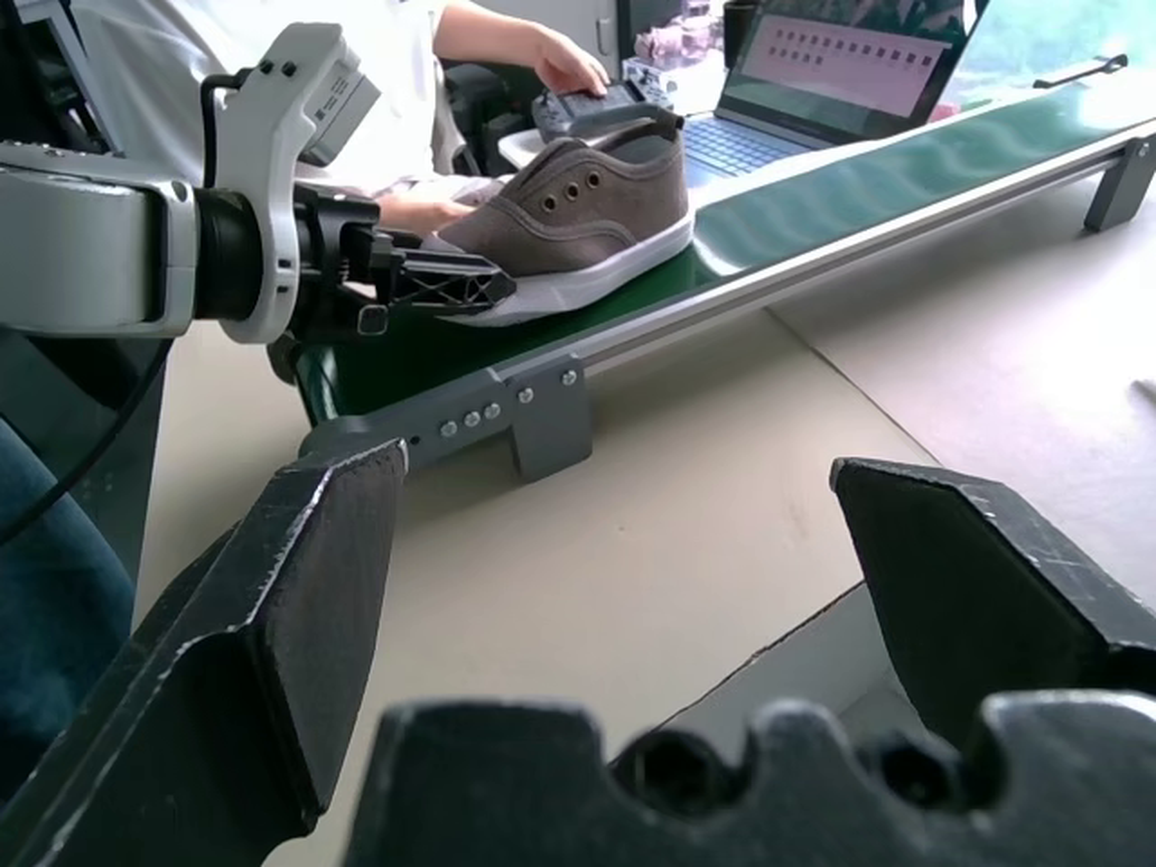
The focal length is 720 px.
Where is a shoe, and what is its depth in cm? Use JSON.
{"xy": [591, 215], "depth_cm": 33.6}
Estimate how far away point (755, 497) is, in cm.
33.1
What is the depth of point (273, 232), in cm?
25.3
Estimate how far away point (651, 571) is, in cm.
30.5
